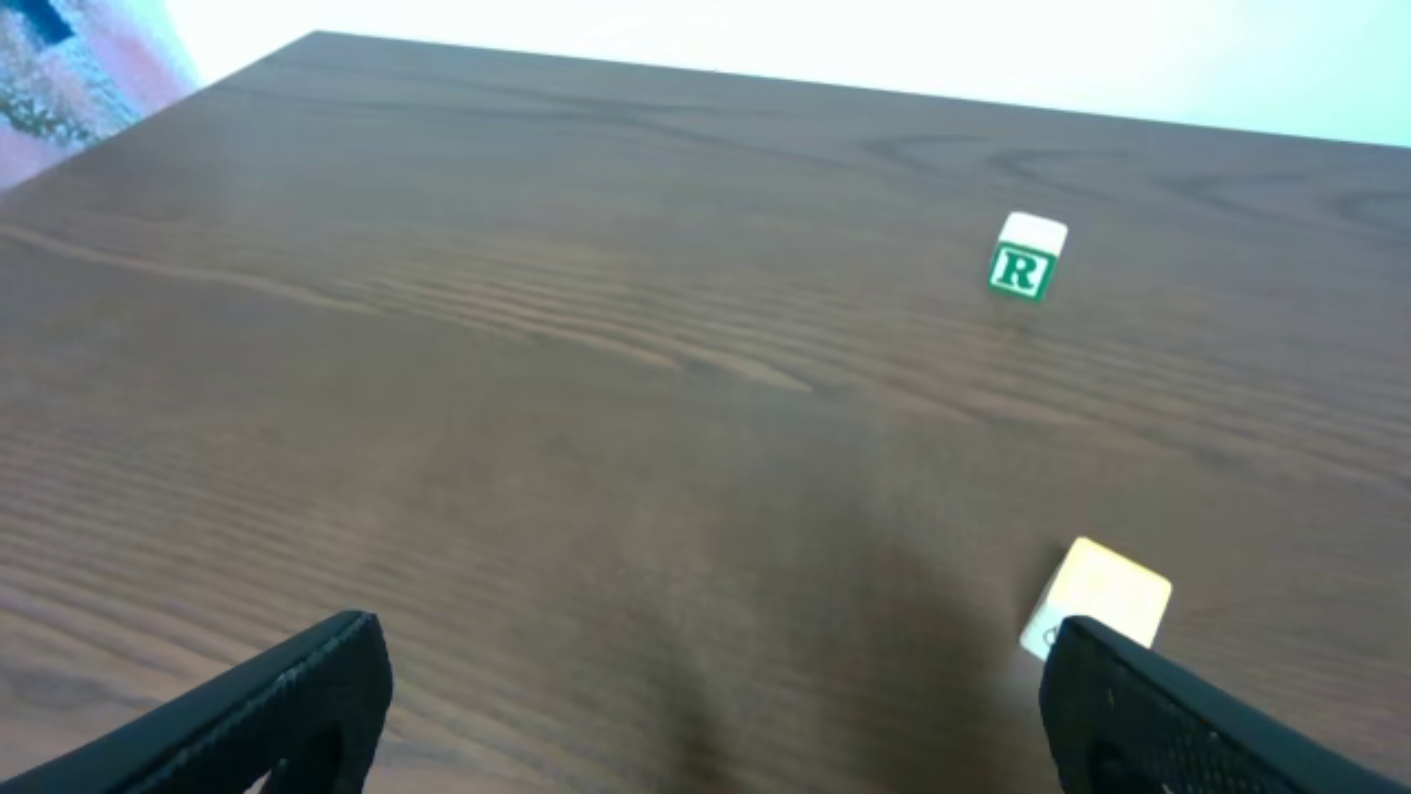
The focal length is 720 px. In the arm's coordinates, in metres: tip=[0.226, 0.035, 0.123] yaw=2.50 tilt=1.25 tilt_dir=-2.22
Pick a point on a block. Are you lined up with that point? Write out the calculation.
Block: pixel (1105, 587)
Spot straight below the gripper: below the picture
Gap right in the picture ≈ 0.125 m
Gap up in the picture ≈ 0.072 m
Picture right, in the arm's axes = (cos(yaw), sin(yaw)) = (cos(2.50), sin(2.50)) = (-0.801, 0.598)
Picture up, in the arm's axes = (-sin(yaw), cos(yaw)) = (-0.598, -0.801)
Move = gap right * picture right + gap up * picture up = 0.125 * (-0.801, 0.598) + 0.072 * (-0.598, -0.801) = (-0.143, 0.017) m
Target = tip + move = (0.226, 0.035) + (-0.143, 0.017) = (0.083, 0.052) m
Distance to move = sqrt((-0.143)^2 + 0.017^2) = 0.144 m
Lined up (within 0.02 m)? 0.144 >= 0.02, so no
